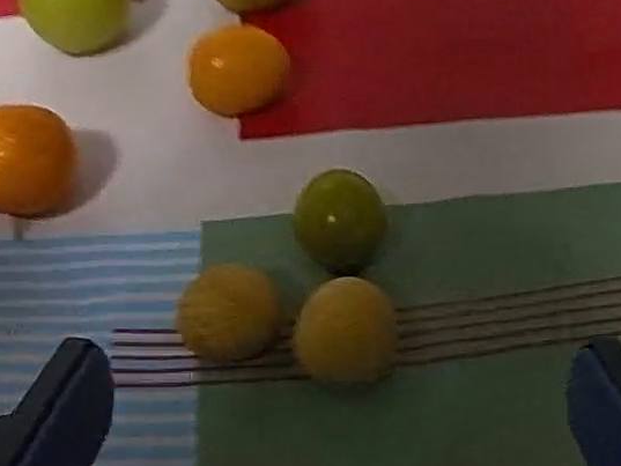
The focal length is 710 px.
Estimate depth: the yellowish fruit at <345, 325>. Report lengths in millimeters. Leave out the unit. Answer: 173
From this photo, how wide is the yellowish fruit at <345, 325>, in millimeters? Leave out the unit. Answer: 26
